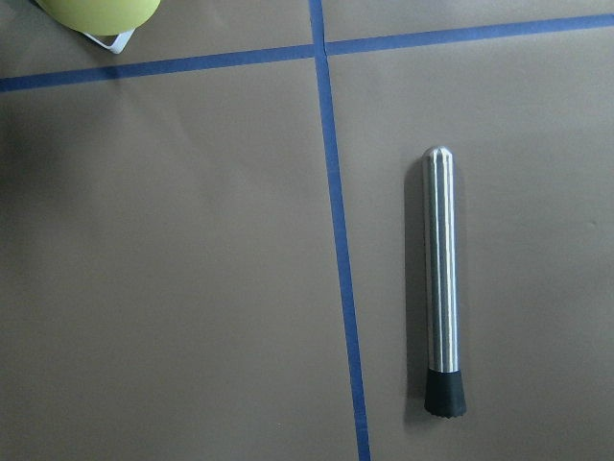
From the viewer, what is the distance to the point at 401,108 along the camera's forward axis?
0.347 meters

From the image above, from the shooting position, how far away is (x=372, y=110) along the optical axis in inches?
13.65

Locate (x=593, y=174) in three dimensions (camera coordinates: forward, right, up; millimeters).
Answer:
(358, 230, 47)

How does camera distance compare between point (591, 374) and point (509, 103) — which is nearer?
point (509, 103)

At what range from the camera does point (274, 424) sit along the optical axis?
1.202 ft

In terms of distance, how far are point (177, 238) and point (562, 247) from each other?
309 millimetres

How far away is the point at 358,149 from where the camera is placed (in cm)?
34.9

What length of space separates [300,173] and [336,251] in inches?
2.66

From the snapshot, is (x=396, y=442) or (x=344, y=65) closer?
(x=344, y=65)

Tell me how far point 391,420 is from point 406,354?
0.186ft

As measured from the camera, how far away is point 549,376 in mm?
373

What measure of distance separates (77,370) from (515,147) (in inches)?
15.40

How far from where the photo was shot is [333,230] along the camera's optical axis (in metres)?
0.354

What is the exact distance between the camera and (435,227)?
1.127 ft

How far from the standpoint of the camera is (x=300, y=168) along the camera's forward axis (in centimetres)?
34.8

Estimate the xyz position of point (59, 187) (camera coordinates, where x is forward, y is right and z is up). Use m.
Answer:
(0.342, -0.191, 0.035)

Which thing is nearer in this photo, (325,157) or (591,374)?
(325,157)

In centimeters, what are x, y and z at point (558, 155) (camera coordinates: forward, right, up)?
(35.6, 20.1, 6.2)

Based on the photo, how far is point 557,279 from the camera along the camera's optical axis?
36.5cm

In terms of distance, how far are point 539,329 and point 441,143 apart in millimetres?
174

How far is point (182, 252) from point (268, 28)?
0.602 feet
